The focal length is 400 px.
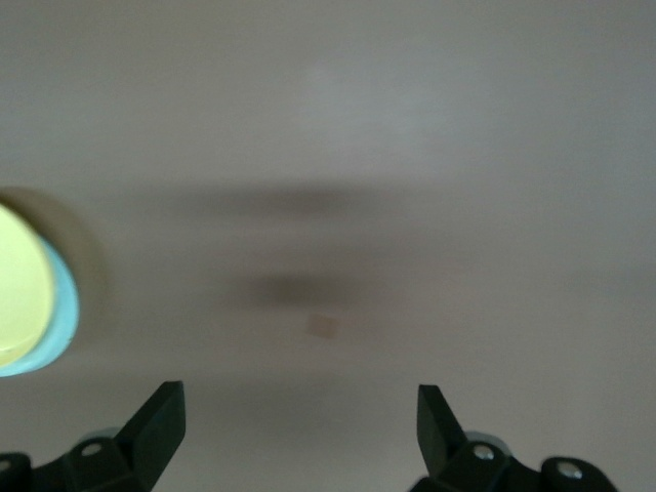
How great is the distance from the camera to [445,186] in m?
0.378

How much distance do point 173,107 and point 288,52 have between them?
11.8 centimetres

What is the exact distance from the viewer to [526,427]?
1.423 ft

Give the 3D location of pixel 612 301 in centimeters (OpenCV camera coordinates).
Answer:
(28.6, 5.5, 39.9)

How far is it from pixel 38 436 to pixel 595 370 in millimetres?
622

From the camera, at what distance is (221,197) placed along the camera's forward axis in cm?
38.5

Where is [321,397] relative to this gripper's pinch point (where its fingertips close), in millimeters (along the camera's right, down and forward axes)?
(1, 103, 267)

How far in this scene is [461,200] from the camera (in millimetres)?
380

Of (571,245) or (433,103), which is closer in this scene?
(433,103)

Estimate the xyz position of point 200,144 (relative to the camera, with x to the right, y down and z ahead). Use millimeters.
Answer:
(-123, -98, 374)

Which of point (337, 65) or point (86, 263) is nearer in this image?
point (337, 65)

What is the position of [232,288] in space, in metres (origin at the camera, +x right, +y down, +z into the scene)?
(-0.101, 0.042, 0.406)

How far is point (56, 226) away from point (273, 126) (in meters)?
0.242

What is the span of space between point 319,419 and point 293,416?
0.029 m

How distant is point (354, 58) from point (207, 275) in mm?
251

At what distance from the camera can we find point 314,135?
370 millimetres

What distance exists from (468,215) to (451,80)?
0.126 meters

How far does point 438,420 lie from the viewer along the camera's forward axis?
4.71 inches

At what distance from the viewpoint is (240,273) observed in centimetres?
40.2

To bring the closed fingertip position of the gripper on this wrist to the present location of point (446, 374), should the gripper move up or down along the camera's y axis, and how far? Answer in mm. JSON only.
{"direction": "down", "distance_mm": 76}

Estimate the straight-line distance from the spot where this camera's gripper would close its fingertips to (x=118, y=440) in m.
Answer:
0.071

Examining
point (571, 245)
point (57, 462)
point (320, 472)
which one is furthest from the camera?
point (320, 472)

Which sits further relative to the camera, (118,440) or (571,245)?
(571,245)

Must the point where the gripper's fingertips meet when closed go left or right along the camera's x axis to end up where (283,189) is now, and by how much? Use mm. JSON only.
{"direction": "left", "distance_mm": 34}

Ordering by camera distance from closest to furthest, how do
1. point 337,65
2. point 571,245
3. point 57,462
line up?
1. point 57,462
2. point 337,65
3. point 571,245

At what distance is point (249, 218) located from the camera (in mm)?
389

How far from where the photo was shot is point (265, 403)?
43.5 cm
